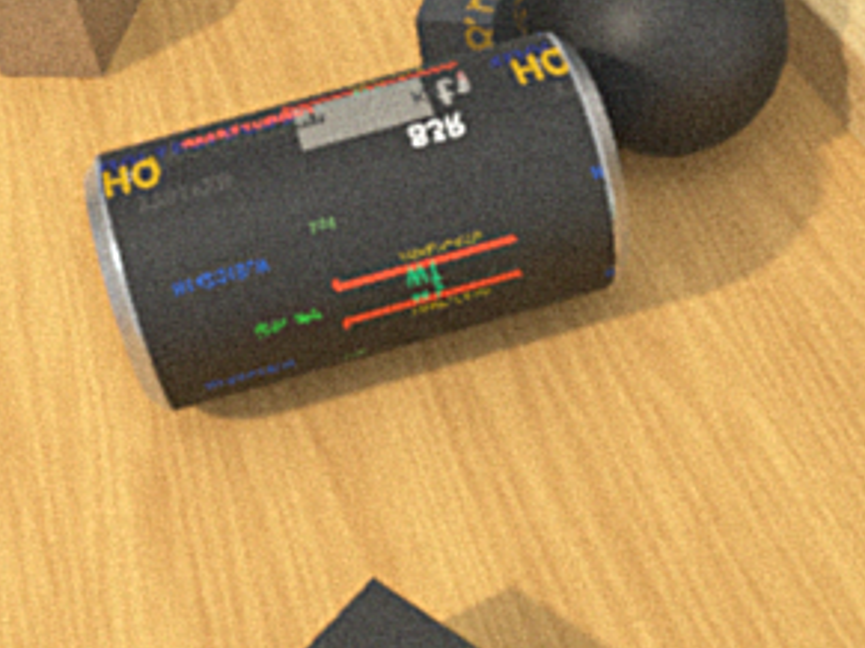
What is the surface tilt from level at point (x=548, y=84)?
11°
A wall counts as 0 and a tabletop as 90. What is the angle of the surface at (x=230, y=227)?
55°
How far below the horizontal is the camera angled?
48°
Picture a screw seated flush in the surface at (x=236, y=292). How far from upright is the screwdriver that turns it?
61°
